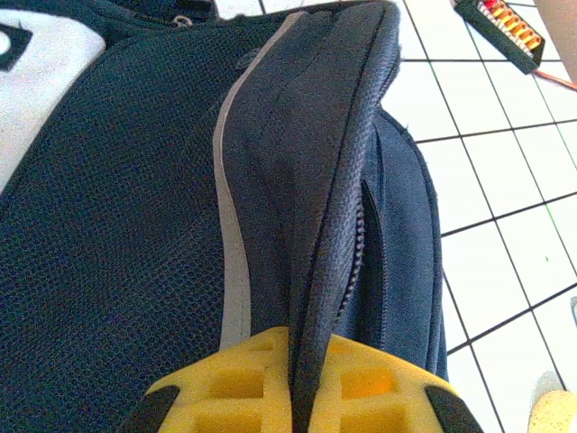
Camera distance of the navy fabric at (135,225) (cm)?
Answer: That's 14.3 cm.
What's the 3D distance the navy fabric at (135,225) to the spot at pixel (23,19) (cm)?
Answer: The distance is about 12.0 cm.
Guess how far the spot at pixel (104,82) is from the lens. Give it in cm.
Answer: Approximately 16.4 cm.
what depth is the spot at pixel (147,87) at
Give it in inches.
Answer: It's about 6.4 in away.
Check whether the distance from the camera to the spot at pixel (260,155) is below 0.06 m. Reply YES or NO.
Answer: NO
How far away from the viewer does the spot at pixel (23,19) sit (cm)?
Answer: Close to 16.9 cm.
